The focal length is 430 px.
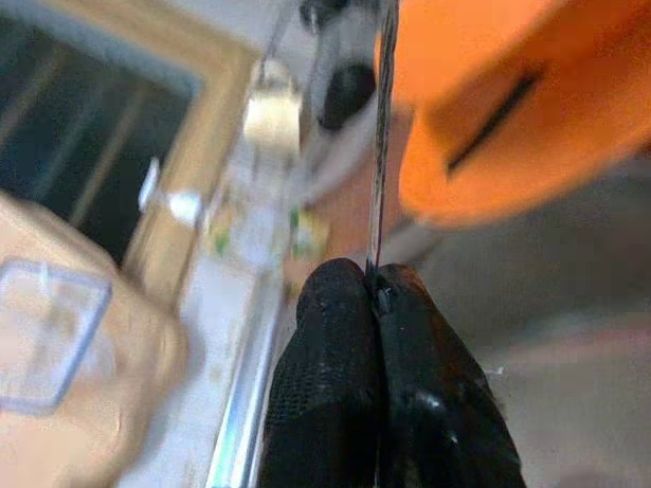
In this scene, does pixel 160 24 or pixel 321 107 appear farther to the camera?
pixel 160 24

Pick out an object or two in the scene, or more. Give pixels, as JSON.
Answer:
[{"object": "thin metal utensil", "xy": [382, 150]}]

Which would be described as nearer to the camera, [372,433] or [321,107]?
[372,433]

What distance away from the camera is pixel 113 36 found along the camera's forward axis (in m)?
0.648

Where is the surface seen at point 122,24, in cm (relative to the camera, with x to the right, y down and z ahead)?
(-31.0, -33.4, 64.6)

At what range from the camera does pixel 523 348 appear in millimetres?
337

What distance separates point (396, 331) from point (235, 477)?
1.298ft

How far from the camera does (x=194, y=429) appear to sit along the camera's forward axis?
0.430 m

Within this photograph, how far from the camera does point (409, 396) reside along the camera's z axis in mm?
59

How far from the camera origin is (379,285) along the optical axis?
3.26 inches

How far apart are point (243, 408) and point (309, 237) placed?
0.184 meters

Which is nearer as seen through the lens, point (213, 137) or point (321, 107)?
point (321, 107)

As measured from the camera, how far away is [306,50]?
69.5cm

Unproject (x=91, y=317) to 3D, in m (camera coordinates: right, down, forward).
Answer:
(-0.215, 0.067, 0.387)

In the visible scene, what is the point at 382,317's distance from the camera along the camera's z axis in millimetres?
75

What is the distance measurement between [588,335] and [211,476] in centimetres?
35.8

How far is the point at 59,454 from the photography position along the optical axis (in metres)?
0.369

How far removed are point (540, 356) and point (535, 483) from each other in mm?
92
